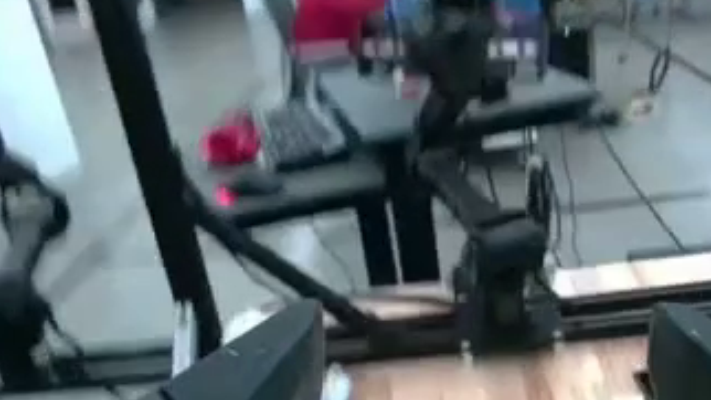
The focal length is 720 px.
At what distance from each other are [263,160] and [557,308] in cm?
72.1

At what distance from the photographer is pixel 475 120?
1.295 m

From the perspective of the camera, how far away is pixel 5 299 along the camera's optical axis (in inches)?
33.04

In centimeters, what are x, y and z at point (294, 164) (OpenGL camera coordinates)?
(-11.0, 6.5, -135.7)

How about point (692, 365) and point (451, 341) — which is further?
point (451, 341)

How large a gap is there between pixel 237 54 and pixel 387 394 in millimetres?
4519

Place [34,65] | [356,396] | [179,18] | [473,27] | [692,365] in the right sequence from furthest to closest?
[179,18]
[34,65]
[356,396]
[473,27]
[692,365]

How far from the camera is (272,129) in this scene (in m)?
1.561

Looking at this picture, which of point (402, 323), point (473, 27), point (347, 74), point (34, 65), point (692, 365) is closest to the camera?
point (692, 365)

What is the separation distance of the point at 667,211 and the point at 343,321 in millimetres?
2488

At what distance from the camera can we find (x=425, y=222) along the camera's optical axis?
1.300 meters

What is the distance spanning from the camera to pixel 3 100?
395.2cm

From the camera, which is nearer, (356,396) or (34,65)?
(356,396)

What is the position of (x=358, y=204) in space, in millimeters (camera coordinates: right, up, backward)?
(8, -8, -1272)

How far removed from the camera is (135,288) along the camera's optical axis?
3.059 meters

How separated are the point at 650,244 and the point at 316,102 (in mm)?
1646

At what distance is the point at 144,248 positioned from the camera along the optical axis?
3425mm

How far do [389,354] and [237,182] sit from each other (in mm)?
531

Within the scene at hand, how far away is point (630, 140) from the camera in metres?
3.776

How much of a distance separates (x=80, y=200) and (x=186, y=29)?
5.984ft

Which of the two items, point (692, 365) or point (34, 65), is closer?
point (692, 365)

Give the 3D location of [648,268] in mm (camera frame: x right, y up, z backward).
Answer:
(400, -94, -944)

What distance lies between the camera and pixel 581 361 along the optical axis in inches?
31.19
